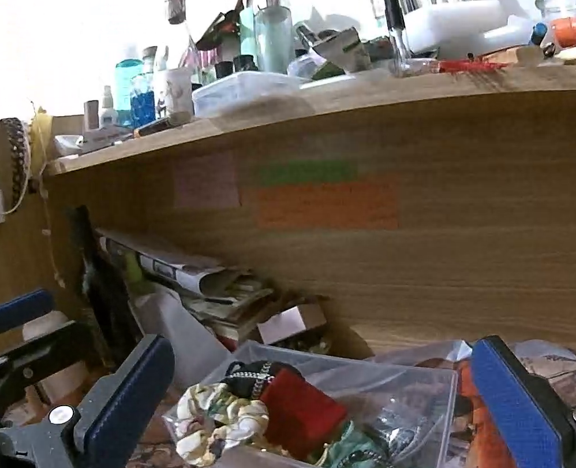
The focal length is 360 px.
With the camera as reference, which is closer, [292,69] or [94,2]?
[292,69]

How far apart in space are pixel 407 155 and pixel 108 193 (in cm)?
48.9

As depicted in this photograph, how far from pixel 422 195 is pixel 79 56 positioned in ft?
2.636

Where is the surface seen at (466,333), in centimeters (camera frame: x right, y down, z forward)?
(23.4, 13.2, 41.8)

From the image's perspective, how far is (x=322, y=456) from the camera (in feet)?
0.895

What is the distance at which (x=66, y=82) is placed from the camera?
26.49 inches

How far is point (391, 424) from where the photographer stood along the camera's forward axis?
0.304 meters

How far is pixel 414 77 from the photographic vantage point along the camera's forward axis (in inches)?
7.36

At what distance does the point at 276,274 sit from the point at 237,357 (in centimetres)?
16.6

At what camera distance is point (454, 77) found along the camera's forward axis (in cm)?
17.5

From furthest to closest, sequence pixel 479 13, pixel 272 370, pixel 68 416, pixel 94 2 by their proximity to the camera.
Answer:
1. pixel 94 2
2. pixel 272 370
3. pixel 479 13
4. pixel 68 416

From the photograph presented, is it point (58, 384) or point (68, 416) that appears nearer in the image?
point (68, 416)

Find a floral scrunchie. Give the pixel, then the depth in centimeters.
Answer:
(221, 422), 28.3 centimeters

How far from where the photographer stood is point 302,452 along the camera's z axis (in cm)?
27.6

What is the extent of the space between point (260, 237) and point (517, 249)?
36.2 centimetres

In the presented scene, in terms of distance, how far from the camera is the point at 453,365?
1.392 ft

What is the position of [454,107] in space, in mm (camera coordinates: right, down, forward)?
(128, -100, 244)

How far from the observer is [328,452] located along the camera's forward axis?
0.273 metres
